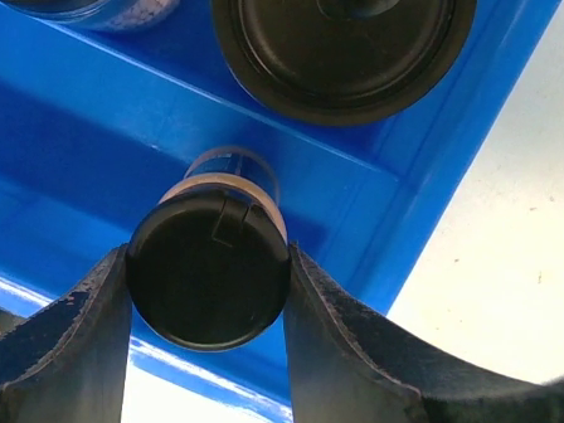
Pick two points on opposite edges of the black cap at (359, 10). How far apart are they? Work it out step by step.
Real span ≈ 6.0 cm
Opposite edges: (214, 10), (473, 10)
Apparent span = 473 - 214 = 259 px
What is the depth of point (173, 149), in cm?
24.9
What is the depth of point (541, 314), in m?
0.255
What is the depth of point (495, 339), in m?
0.260
